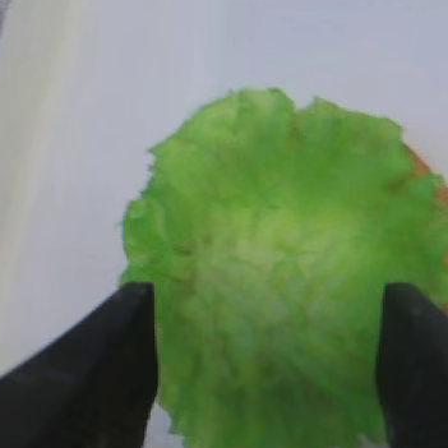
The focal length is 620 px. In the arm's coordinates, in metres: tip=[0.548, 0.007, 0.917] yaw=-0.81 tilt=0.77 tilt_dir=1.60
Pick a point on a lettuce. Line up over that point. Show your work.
Lettuce: at (285, 285)
Going straight down, the gripper lands at: (348, 318)
Error right in the picture ~ -0.014 m
Error up in the picture ~ 0.007 m
Picture right, in the arm's axes = (cos(yaw), sin(yaw)) = (cos(-0.81), sin(-0.81)) = (0.689, -0.724)
Picture up, in the arm's axes = (-sin(yaw), cos(yaw)) = (0.724, 0.689)
Move = error right * picture right + error up * picture up = -0.014 * (0.689, -0.724) + 0.007 * (0.724, 0.689) = (-0.005, 0.015) m
Goal = tip + move = (0.548, 0.007) + (-0.005, 0.015) = (0.543, 0.022) m
Length of the move = sqrt((-0.005)**2 + 0.015**2) = 0.016 m
Lined up to begin with (within 0.02 m)? 0.016 < 0.02, so yes
